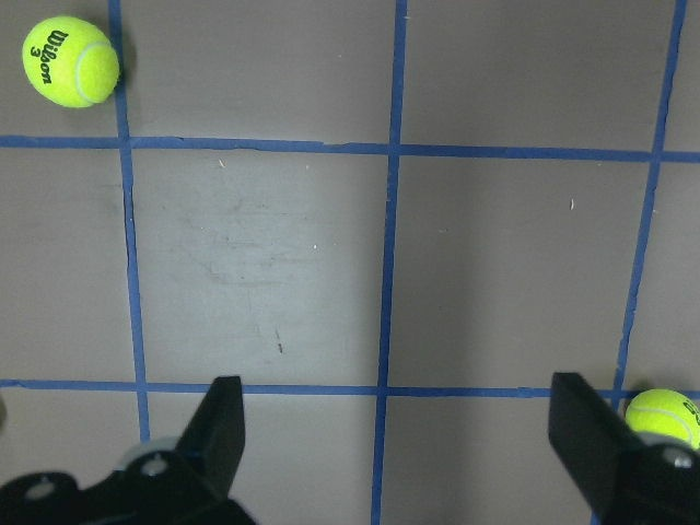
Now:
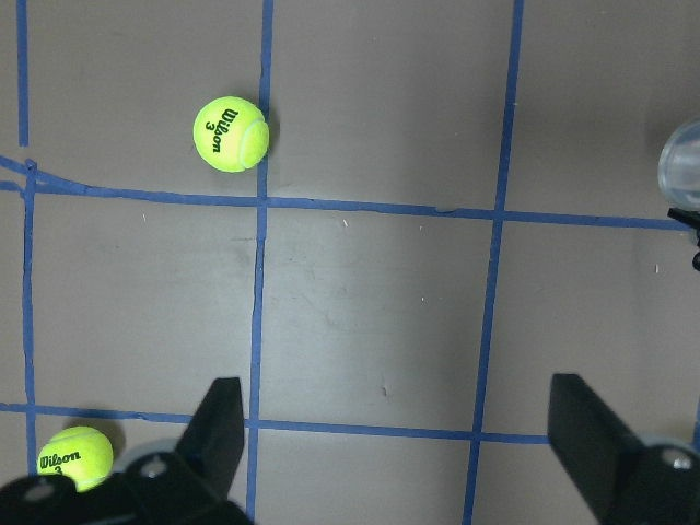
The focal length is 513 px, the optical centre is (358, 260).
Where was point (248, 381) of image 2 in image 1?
[131, 343]
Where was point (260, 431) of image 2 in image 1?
[149, 394]
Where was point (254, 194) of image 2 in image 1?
[114, 133]
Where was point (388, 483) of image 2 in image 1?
[292, 444]
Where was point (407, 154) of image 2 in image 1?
[286, 82]
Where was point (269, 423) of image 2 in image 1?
[158, 386]
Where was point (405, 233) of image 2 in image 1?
[290, 173]
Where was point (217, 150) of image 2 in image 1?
[47, 80]
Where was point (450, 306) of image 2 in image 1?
[345, 253]
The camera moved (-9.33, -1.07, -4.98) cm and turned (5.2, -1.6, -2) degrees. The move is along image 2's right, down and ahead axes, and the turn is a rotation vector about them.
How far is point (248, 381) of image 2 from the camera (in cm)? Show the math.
In image 1: (131, 343)
Lens distortion: small
Corrected for the turn = (131, 343) rotated by (-5.2, 1.6, 2) degrees = (140, 382)
Parallax in x = 140 - 248 = -108 px
Pixels from centre = 140 - 358 = -218 px
Depth = (focal length * move right - pixels from centre * move ahead) / parallax = (513 * (-9.33) - (-218) * (-4.98)) / (-108) = (-4786.29 - 1085.64) / (-108) = -5871.93 / (-108) = 54.4 cm
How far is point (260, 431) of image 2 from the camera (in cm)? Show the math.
In image 1: (149, 394)
Lens distortion: small
Corrected for the turn = (149, 394) rotated by (-5.2, 1.6, 2) degrees = (155, 436)
Parallax in x = 155 - 260 = -105 px
Pixels from centre = 155 - 358 = -203 px
Depth = (focal length * move right - pixels from centre * move ahead) / parallax = (513 * (-9.33) - (-203) * (-4.98)) / (-105) = (-4786.29 - 1010.94) / (-105) = -5797.23 / (-105) = 55.2 cm
